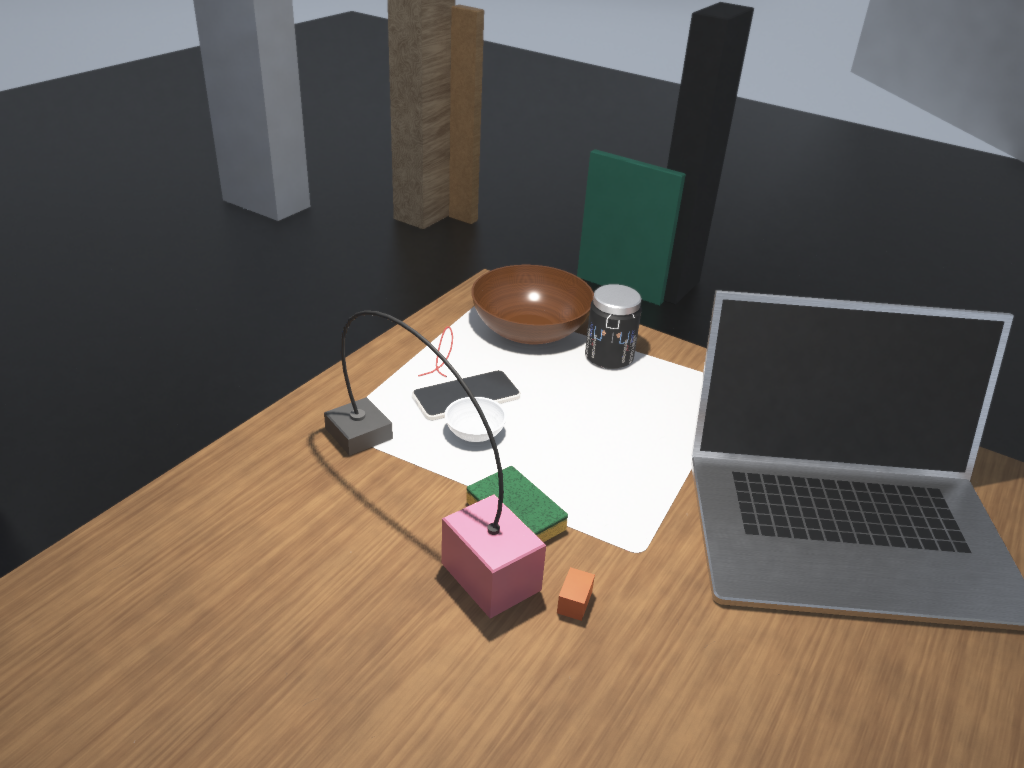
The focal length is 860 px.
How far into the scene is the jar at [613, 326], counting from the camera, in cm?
About 125.6 cm.
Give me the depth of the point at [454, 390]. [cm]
Its depth is about 122.6 cm.
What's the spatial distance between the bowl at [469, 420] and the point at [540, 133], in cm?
About 381.2 cm apart.
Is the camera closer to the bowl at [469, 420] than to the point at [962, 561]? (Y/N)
N
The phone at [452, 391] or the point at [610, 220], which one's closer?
The phone at [452, 391] is nearer.
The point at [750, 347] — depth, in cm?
Depth: 107.5 cm.
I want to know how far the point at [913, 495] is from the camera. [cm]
It's roughly 108.6 cm from the lens.
